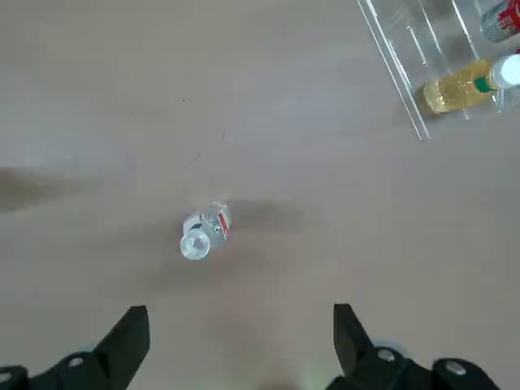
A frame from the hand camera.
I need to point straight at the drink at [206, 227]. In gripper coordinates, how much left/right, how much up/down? It's 2.9 in left and 1.1 in down in the gripper's frame.
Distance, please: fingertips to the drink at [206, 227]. 12.5 in away.
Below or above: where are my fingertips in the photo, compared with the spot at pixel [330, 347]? In the photo, the fingertips are above the spot at pixel [330, 347].
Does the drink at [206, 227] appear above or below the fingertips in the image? In the image, the drink at [206, 227] is above the fingertips.
